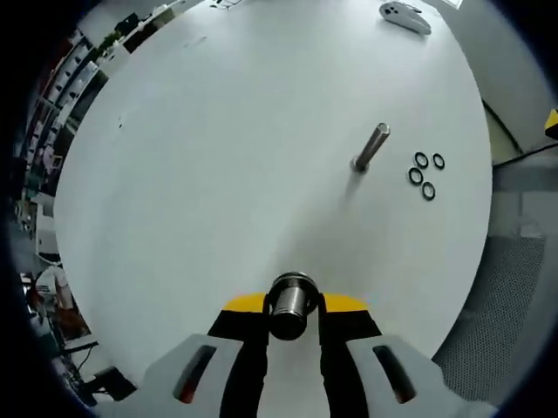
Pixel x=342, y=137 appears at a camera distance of 16.3 centimeters.
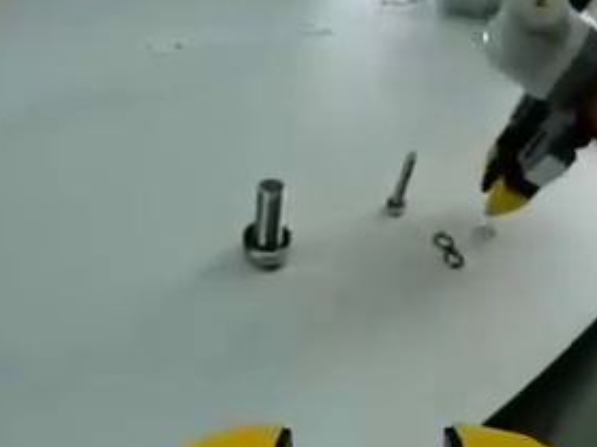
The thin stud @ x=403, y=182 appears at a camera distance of 38.3 centimeters.
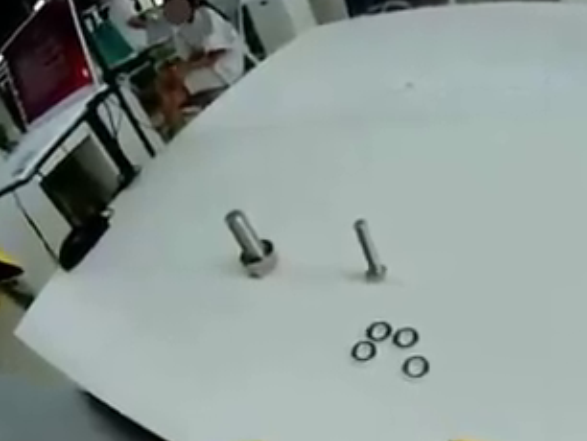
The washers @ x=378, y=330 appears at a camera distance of 29.7 centimeters.
